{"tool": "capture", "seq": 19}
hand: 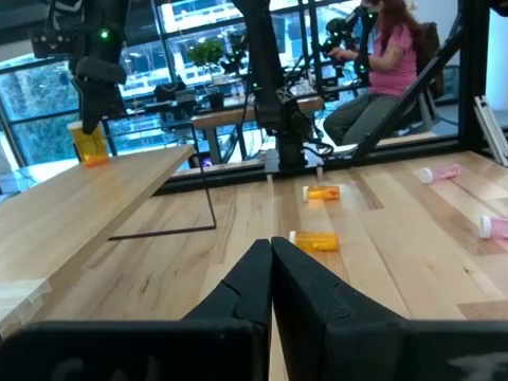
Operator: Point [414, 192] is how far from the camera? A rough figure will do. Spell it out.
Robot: Five hundred eighty-seven millimetres.
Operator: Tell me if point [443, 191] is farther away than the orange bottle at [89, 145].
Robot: Yes.
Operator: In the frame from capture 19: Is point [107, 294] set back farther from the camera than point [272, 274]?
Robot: Yes.
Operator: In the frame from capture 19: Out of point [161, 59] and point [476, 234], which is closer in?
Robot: Point [476, 234].
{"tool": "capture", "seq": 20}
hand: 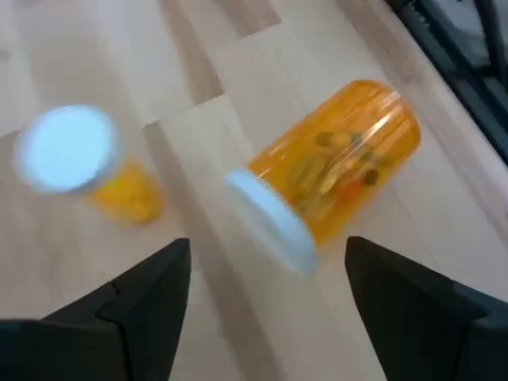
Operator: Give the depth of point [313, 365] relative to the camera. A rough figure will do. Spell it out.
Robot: One hundred thirty-three millimetres.
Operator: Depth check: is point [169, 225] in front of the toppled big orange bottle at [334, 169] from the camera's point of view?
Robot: No.
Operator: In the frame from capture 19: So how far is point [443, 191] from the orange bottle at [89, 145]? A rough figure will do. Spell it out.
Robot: Five hundred fifty-eight millimetres.
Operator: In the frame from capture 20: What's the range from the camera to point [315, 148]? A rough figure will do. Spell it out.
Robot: One hundred fifteen millimetres.
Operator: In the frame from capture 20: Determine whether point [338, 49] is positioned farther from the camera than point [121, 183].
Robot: Yes.
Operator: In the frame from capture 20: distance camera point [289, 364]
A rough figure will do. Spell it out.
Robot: One hundred thirty-three millimetres.
